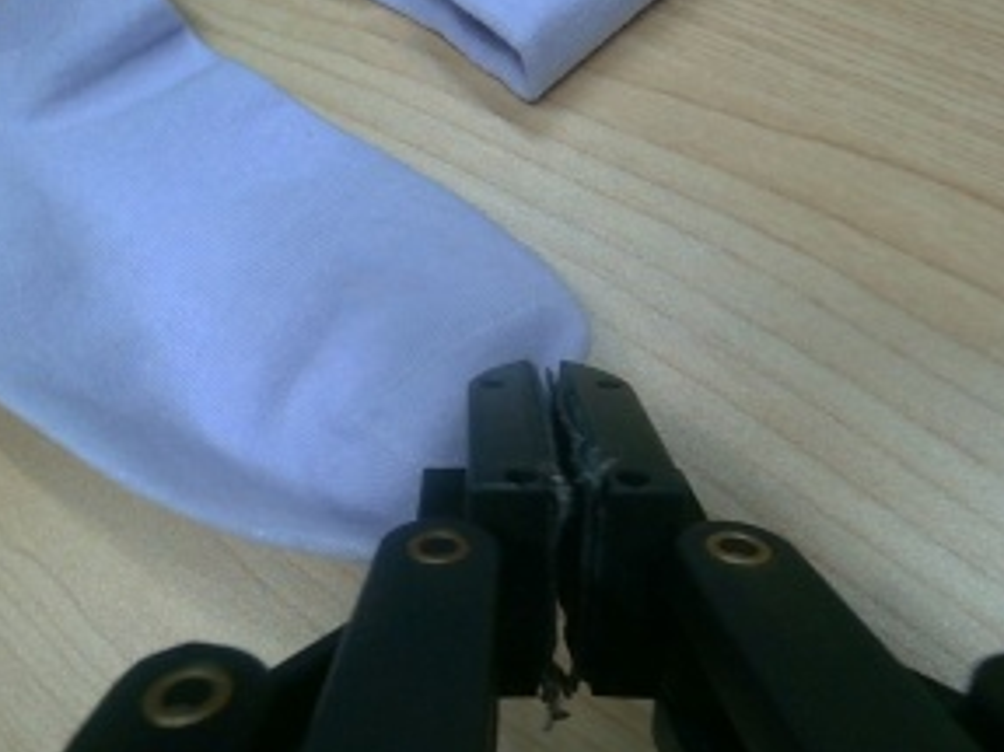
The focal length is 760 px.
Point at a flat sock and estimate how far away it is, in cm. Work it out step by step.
Pixel: (148, 274)
Edges: (53, 440), (278, 90)
Apparent span = sqrt((278 - 53)^2 + (440 - 90)^2) = 416 px
Real span: about 7.8 cm
Depth = focal length * real span / apparent span = 760 * 7.8 / 416 = 14.2 cm
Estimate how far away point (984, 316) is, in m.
0.12
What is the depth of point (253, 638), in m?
0.12
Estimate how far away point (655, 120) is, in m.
0.14
